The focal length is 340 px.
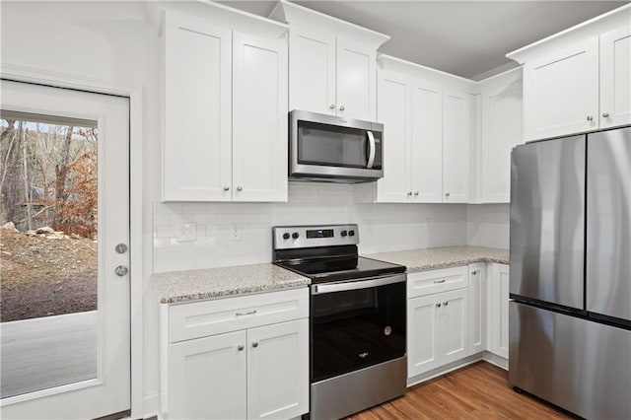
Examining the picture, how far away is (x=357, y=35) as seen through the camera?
2434 mm

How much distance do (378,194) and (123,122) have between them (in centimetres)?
182

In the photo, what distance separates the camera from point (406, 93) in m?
2.81

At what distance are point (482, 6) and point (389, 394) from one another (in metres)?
2.69

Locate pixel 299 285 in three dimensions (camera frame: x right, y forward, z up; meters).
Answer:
(-0.09, 1.96, -0.43)

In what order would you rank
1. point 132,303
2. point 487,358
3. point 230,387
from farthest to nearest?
point 487,358
point 132,303
point 230,387

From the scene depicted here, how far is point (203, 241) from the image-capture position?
230 cm

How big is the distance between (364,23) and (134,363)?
2800 mm

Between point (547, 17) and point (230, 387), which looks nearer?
point (230, 387)

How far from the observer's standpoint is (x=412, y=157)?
2.87m

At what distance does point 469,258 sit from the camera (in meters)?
2.78

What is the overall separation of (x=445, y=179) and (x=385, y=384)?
1.77 meters

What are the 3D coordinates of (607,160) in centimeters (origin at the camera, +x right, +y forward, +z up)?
(166, 195, 28)

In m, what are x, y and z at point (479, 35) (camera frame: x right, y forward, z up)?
(1.30, 2.71, 1.38)

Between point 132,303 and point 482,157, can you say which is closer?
point 132,303

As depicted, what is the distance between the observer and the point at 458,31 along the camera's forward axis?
2.63 m

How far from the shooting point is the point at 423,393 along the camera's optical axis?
2449 millimetres

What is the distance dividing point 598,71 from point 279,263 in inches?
95.8

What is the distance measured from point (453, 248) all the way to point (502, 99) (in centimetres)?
144

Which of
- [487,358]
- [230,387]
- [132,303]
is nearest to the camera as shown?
[230,387]

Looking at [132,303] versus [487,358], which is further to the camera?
[487,358]

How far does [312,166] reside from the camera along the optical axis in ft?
7.38

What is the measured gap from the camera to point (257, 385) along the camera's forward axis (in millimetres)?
1859
